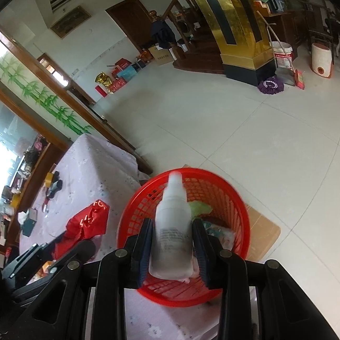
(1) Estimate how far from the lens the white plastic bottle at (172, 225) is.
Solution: ~107 mm
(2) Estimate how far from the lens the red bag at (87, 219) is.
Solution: ~144 mm
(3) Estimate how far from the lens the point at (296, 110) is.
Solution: ~1009 mm
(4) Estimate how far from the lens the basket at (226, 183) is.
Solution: ~210 mm
